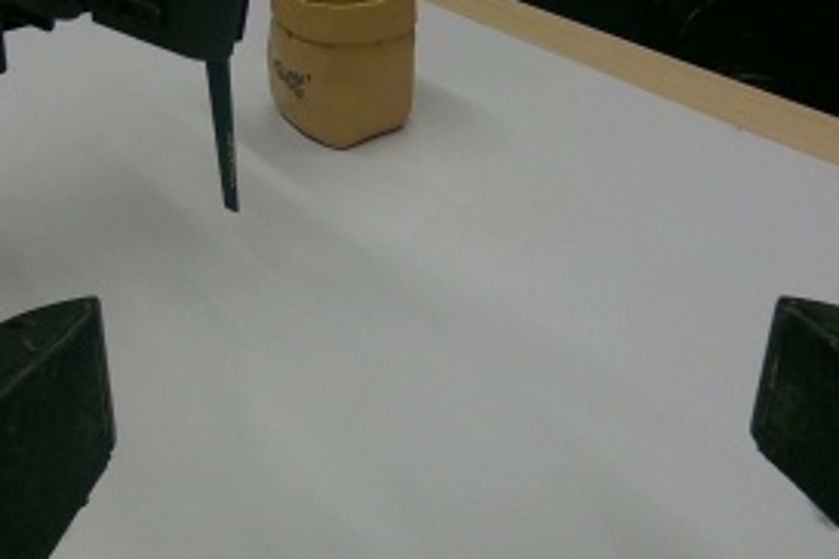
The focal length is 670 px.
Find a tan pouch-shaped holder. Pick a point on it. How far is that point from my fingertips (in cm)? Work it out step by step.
Where the fingertips would meet: pixel (426, 317), depth ≈ 11.2 cm
Tan pouch-shaped holder: pixel (339, 50), depth ≈ 31.7 cm
Forward = object depth - fingertip depth = 31.7 - 11.2 = 20.5 cm
Right of the fingertips ≈ -2.5 cm
Down from the fingertips ≈ -11.5 cm
Straight-line distance = √(forward² + right² + down²) = √(20.5² + (-2.5)² + (-11.5)²) = 23.6 cm
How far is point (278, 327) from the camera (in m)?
0.258
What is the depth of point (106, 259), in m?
0.289
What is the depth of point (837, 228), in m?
0.299
